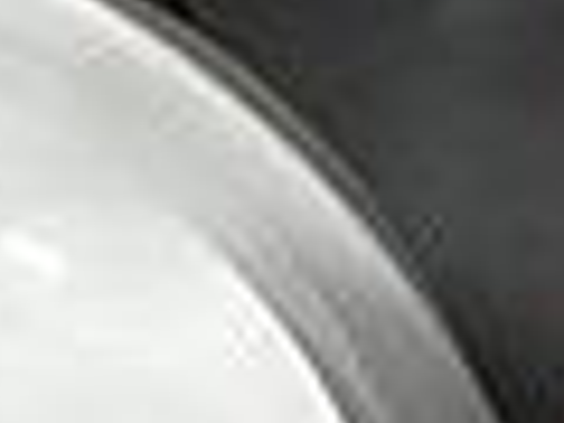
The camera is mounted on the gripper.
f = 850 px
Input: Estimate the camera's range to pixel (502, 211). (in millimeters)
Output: 395
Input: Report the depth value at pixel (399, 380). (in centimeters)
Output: 12.6
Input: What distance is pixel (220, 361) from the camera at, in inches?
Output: 6.2
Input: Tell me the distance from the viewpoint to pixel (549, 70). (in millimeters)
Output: 396
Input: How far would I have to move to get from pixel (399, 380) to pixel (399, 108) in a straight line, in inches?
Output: 11.9
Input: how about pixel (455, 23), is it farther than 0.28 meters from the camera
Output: yes
